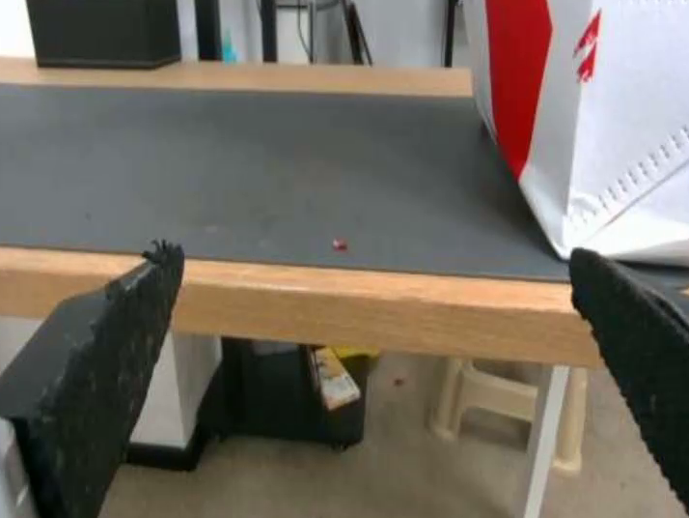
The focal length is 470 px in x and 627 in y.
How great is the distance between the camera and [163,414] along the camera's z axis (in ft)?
3.84

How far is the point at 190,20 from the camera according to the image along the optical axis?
108.9 centimetres

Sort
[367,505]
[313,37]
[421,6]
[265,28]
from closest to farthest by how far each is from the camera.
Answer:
[367,505] < [265,28] < [313,37] < [421,6]

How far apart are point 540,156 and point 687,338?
0.578ft

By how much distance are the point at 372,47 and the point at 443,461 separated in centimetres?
222.6

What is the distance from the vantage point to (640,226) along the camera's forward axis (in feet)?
0.79

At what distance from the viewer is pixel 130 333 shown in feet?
0.33

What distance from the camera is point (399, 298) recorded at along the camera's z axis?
237mm

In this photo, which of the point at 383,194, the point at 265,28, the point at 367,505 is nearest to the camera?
the point at 383,194

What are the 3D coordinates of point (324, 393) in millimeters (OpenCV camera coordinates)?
(-52, 273, 1270)

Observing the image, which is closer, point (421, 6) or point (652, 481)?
point (652, 481)

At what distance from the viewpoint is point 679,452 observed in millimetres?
89

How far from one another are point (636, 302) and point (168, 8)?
85.3 centimetres

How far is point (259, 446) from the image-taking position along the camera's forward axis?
1.27 metres

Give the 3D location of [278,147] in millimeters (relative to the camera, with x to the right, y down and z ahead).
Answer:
(-58, -74, 414)

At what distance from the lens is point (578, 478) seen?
1205mm

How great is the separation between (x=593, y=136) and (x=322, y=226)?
0.15 m

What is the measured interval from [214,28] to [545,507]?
113.2cm

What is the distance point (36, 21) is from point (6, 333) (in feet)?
2.11

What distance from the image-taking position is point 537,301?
235mm

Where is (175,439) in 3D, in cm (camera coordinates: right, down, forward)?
(-43.1, 34.5, 119.1)

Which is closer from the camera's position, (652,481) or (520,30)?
(520,30)

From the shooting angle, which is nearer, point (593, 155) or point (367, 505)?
point (593, 155)
